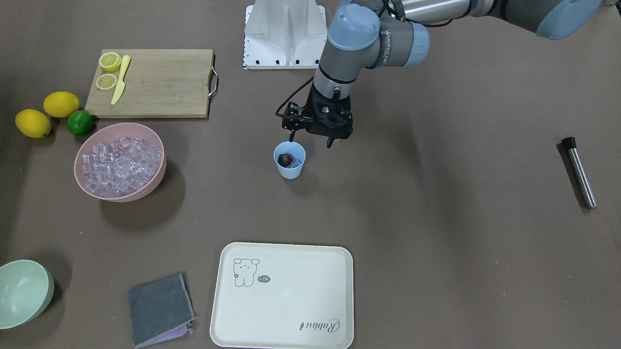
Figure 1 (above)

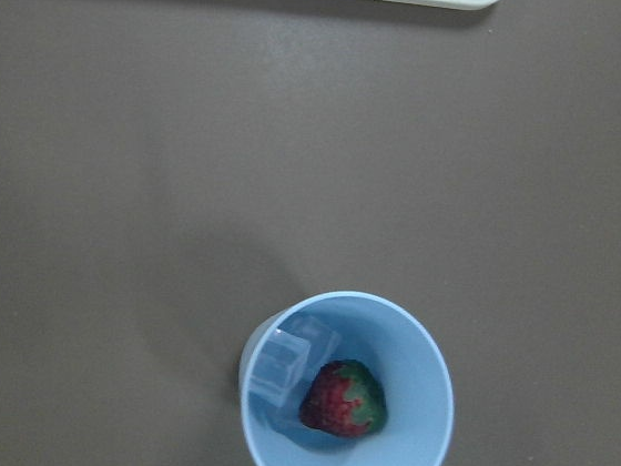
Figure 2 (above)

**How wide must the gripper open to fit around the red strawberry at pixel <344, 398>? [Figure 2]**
~3.5 cm

